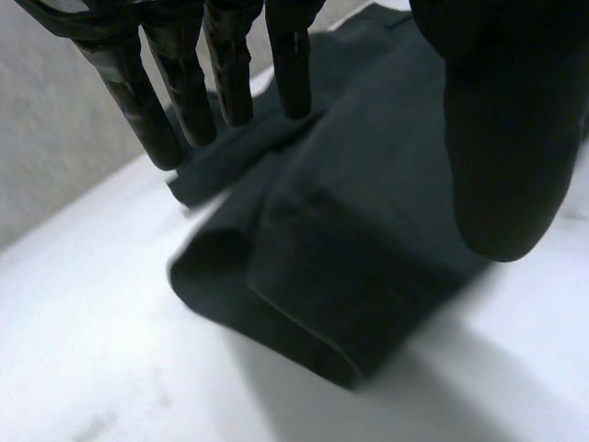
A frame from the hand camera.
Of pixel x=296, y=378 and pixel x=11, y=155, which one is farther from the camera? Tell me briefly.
Pixel x=11, y=155.

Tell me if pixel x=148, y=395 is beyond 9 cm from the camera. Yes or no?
Yes.

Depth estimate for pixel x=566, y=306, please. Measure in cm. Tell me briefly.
It's roughly 14 cm from the lens.

